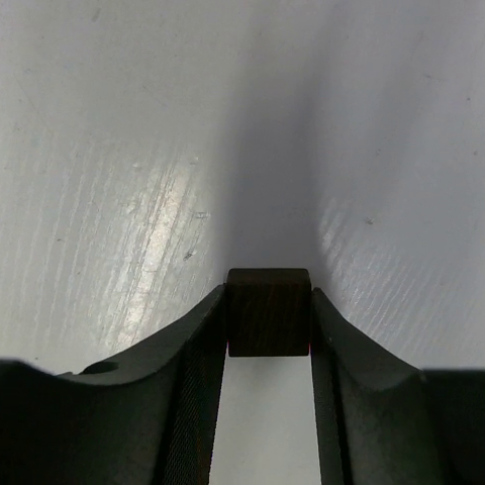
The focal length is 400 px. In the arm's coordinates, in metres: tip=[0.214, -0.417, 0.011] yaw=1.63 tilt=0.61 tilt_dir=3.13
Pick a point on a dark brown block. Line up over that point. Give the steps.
Dark brown block: pixel (267, 300)
Spot straight below the gripper: (268, 291)
Error right in the image ~ 0.000 m
Error up in the image ~ 0.000 m
Image right, in the arm's axes = (cos(yaw), sin(yaw)) = (cos(1.63), sin(1.63)) = (-0.059, 0.998)
Image up, in the arm's axes = (-sin(yaw), cos(yaw)) = (-0.998, -0.059)
Move = error right * image right + error up * image up = 0.000 * (-0.059, 0.998) + 0.000 * (-0.998, -0.059) = (0.000, 0.000) m
Goal = tip + move = (0.214, -0.417) + (0.000, 0.000) = (0.214, -0.417) m
Length of the move = sqrt(0.000**2 + 0.000**2) = 0.000 m
Lined up to begin with (within 0.02 m)? 0.000 < 0.02, so yes
